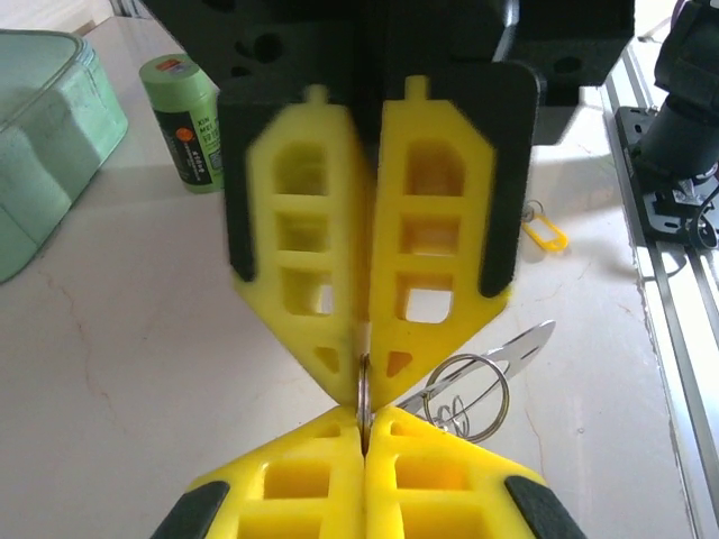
Relative to the camera, pixel (495,264) sits at a depth of 0.077 meters.
The range from the camera to pixel (677,53) is 0.334 meters.
The segment joining pixel (495,264) and pixel (454,455) has a length of 0.033 meters.
